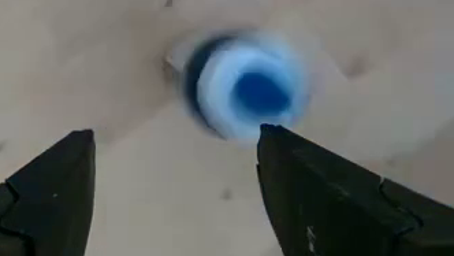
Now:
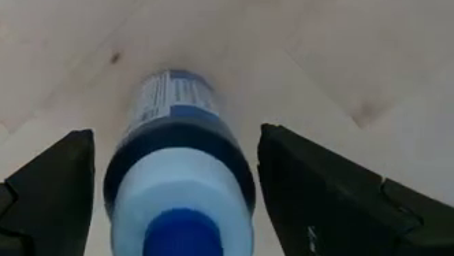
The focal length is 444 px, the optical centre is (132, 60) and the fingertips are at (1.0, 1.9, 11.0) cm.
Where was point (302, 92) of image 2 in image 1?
[308, 48]
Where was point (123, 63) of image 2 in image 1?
[173, 9]
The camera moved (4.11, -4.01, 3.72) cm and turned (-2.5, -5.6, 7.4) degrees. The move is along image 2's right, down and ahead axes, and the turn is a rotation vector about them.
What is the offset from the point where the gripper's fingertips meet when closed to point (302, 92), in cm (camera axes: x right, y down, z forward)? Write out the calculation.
Same point in image 1: (308, 48)
Lens distortion: small
Without the rotation = (308, 48) rotated by (2.5, 5.6, -7.4) degrees = (356, 1)
Parallax in y = 1 − 92 = -91 px
Pixels from centre = 1 − 60 = -59 px
Depth = (focal length × move down − pixels from centre × move ahead) / parallax = (444 × (-4.01) − (-59) × 3.72) / (-91) = (-1780.44 − (-219.48)) / (-91) = -1560.96 / (-91) = 17.2 cm
Right of the camera = (x − centre x) × depth / focal length = (302 − 132) × 17.2 / 444 = 6.6 cm
Down from the camera = (y − centre y) × depth / focal length = (92 − 60) × 17.2 / 444 = 1.2 cm
From the fingertips = (right, down, depth) − fingertips = (6.6, 1.2, 17.2) − (1.0, 1.9, 11.0) = (5.6, -0.7, 6.2) cm
Between the fingers? no
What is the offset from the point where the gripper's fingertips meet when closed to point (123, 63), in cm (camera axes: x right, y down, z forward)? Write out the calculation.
Same point in image 1: (173, 9)
Lens distortion: small
Without the rotation = (173, 9) rotated by (2.5, 5.6, -7.4) degrees = (209, -19)
Parallax in x = 209 − 123 = 86 px
Pixels from centre = 209 − 132 = 77 px
Depth = (focal length × move right − pixels from centre × move ahead) / parallax = (444 × 4.11 − 77 × 3.72) / 86 = (1824.84 − 286.44) / 86 = 1538.4 / 86 = 17.9 cm
Right of the camera = (x − centre x) × depth / focal length = (123 − 132) × 17.9 / 444 = -0.4 cm
Down from the camera = (y − centre y) × depth / focal length = (63 − 60) × 17.9 / 444 = 0.1 cm
From the fingertips = (right, down, depth) − fingertips = (-0.4, 0.1, 17.9) − (1.0, 1.9, 11.0) = (-1.4, -1.8, 6.9) cm
Between the fingers? no
